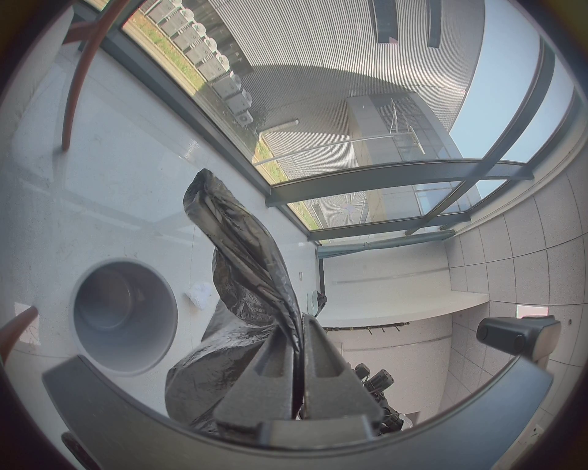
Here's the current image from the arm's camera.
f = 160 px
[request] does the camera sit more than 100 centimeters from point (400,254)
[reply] yes
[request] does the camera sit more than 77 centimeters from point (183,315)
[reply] no
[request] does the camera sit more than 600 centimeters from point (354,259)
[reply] no
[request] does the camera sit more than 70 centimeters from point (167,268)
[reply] no
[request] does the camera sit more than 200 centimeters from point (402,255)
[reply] yes
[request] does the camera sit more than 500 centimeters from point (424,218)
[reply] no
